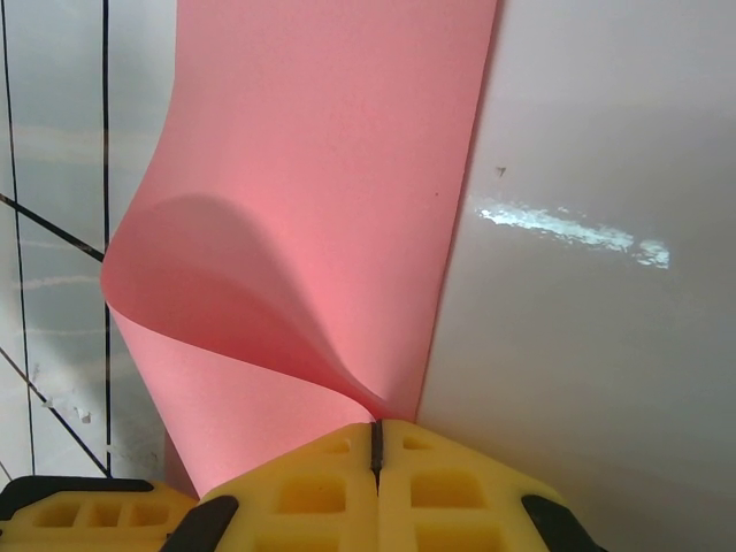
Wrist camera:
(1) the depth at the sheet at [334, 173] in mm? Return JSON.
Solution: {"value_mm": 94}
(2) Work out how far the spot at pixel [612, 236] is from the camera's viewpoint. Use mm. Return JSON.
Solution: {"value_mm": 67}
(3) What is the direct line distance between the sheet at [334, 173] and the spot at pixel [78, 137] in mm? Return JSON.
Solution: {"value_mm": 134}
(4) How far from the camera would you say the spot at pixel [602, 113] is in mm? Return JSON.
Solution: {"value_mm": 65}
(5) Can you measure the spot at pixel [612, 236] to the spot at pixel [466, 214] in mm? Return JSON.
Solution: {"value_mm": 24}
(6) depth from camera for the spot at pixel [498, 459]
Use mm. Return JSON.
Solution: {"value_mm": 83}
